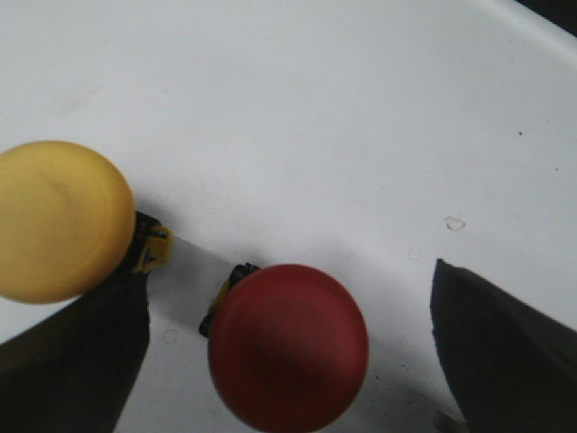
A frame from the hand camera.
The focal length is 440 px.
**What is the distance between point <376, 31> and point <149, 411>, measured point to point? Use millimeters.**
About 189 mm apart.

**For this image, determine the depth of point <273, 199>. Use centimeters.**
18.7 cm from the camera.

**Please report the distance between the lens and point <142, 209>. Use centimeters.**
Close to 17.9 cm.

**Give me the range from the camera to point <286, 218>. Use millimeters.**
Roughly 187 mm from the viewpoint.

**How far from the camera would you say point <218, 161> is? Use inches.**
Approximately 7.4 in.

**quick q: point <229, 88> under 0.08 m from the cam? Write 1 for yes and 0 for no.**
0

